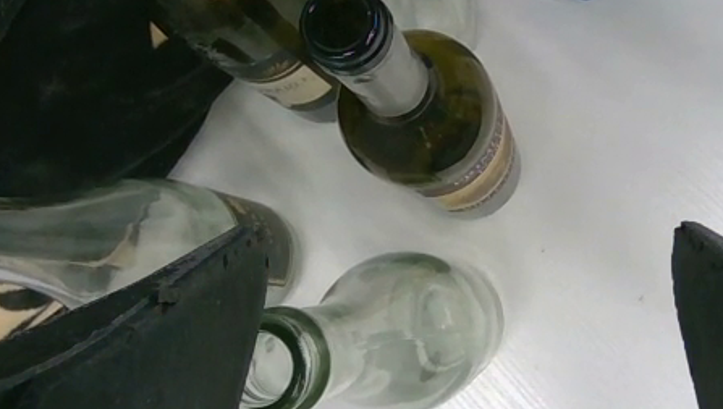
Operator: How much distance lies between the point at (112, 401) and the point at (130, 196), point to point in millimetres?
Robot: Estimated: 285 mm.
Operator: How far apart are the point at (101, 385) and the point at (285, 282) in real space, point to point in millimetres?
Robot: Around 414 mm.
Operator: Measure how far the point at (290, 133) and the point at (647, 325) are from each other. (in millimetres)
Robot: About 289 mm.
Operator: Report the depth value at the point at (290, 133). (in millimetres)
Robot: Approximately 534 mm.
